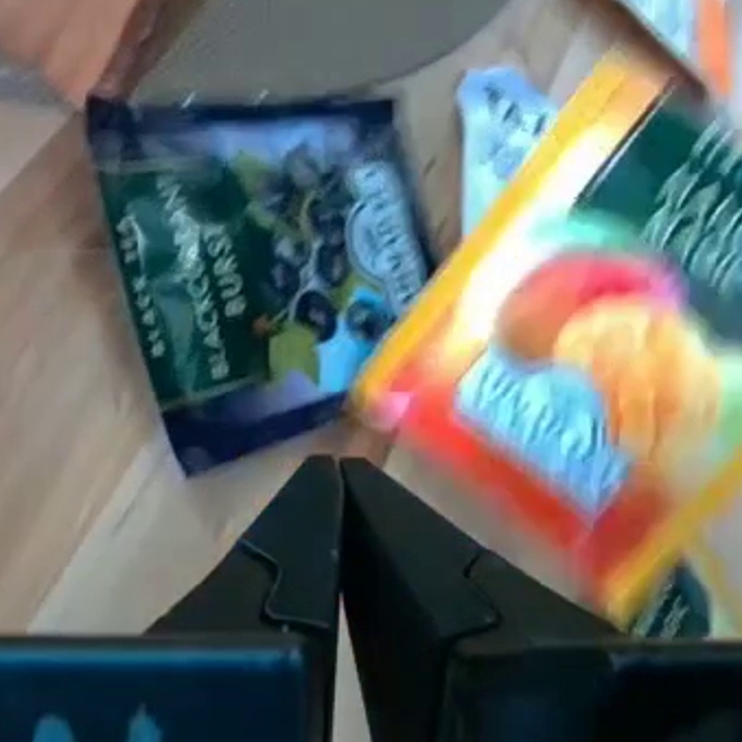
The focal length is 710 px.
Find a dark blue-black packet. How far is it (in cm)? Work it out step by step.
Position in the image: (259, 279)
Endpoints: (236, 105), (313, 425)
Size in the image = √((313 - 236)² + (425 - 105)²) = 329 px
True size ≈ 6.7 cm
Depth = focal length × true size / size in the image = 710 × 6.7 / 329 = 14.5 cm
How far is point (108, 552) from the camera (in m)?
0.114
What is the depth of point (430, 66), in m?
0.182
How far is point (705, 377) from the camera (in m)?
0.136
